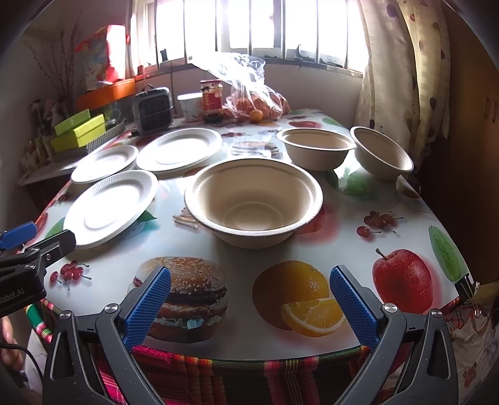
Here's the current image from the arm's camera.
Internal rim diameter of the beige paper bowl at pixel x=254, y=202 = 121 mm
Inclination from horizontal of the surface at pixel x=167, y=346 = 0°
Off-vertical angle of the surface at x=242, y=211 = 82°
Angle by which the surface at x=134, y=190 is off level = 8°
